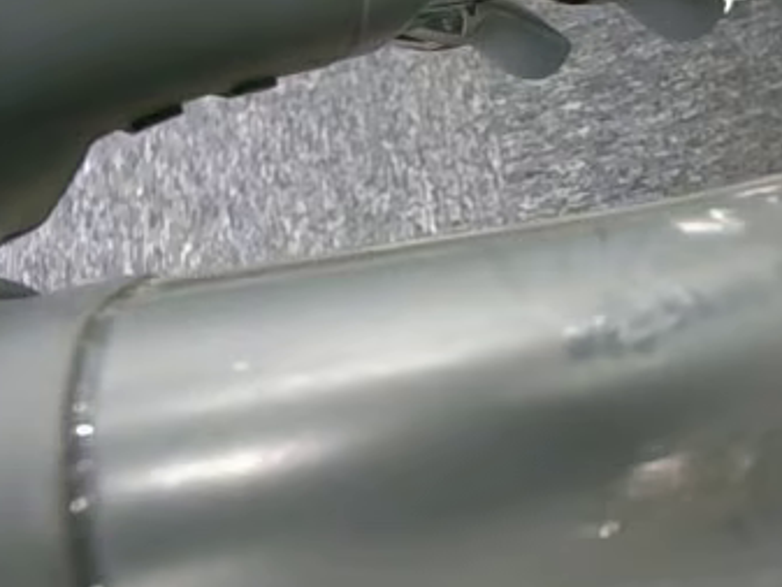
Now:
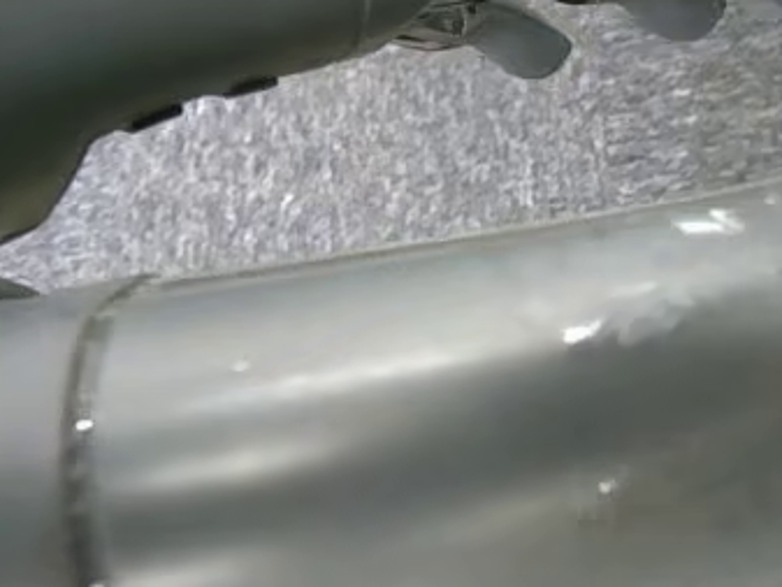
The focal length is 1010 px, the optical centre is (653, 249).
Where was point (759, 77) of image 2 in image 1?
[647, 85]
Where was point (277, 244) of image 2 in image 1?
hidden
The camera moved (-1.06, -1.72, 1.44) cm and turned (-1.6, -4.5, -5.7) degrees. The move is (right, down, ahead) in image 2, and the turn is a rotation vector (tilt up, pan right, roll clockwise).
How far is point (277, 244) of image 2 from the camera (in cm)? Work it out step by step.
In image 1: hidden, so can't triangulate
Estimated depth ≈ 85.9 cm
